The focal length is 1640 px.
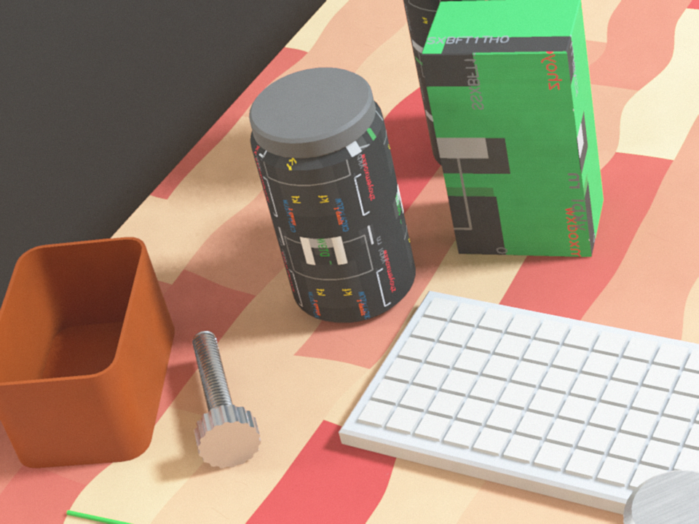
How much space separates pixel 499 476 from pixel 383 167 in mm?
206

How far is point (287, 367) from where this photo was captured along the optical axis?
1.052 metres

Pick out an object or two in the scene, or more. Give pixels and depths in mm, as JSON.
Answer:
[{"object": "bolt", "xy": [223, 421], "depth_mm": 971}, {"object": "box", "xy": [515, 126], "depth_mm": 1019}]

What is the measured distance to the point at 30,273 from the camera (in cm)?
107.8

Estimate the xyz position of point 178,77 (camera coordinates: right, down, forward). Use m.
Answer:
(-0.186, -0.200, 1.772)

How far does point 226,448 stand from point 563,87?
0.298 meters

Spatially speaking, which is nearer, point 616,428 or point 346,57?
point 616,428

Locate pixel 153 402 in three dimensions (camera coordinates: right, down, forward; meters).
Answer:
(-0.124, 0.089, 1.037)

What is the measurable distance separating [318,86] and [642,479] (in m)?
0.311

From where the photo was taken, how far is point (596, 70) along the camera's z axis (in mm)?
1234

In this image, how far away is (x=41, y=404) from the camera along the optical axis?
3.235 ft

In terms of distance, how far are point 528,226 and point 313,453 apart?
0.697 ft

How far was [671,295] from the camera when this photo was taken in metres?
1.036

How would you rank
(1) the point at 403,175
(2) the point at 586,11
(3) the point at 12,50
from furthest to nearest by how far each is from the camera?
(3) the point at 12,50
(2) the point at 586,11
(1) the point at 403,175

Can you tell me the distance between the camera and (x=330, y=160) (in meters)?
0.983

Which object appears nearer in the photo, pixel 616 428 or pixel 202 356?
pixel 616 428

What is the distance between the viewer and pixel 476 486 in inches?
37.27

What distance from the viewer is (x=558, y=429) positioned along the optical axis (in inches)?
37.20
